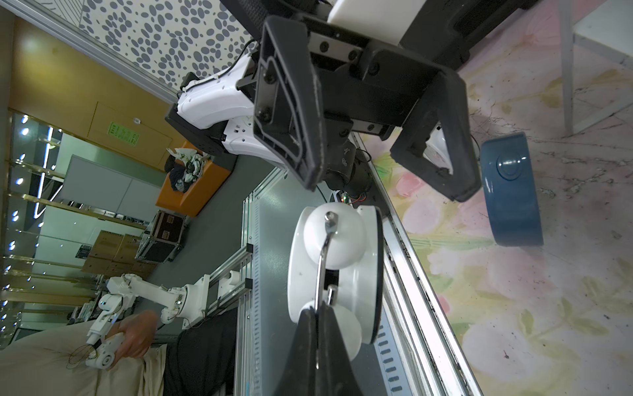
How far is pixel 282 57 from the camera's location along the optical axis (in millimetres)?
103

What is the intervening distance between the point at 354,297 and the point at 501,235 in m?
0.218

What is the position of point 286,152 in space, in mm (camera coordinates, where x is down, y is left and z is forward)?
(-21, 15, 123)

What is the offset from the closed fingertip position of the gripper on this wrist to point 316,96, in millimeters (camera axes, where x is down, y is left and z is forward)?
(-92, -1, 6)

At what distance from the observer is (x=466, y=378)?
285mm

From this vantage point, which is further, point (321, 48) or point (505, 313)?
point (505, 313)

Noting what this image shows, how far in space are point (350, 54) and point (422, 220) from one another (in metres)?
0.329

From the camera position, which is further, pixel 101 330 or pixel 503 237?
pixel 101 330

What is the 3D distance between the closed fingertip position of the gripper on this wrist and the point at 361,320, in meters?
0.035

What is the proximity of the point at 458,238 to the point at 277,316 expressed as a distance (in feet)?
1.496

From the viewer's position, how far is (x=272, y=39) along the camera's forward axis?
10.7 centimetres

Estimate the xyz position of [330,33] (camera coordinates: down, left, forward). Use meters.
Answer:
(-0.094, -0.011, 0.140)

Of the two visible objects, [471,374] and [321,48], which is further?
[471,374]

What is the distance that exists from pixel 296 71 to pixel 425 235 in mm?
365

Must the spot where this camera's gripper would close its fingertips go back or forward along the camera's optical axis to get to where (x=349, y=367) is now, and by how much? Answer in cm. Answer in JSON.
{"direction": "back", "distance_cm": 3.2}

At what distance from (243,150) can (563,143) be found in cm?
48.9

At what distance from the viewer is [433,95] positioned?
0.494 feet

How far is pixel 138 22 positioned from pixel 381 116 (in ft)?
2.016

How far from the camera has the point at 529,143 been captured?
321 millimetres

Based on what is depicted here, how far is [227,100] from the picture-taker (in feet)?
0.982

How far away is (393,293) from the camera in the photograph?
0.384 m

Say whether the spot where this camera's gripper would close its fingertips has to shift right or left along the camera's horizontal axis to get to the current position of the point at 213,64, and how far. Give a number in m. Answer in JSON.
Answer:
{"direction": "left", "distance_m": 0.258}

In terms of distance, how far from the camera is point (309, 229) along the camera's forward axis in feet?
0.377

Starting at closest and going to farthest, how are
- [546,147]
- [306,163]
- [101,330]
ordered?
[306,163] → [546,147] → [101,330]

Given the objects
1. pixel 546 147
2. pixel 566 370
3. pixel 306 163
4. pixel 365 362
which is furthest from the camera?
pixel 365 362

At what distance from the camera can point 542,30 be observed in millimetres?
358

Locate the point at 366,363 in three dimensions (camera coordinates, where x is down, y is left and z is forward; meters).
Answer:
(0.271, -0.090, 0.379)
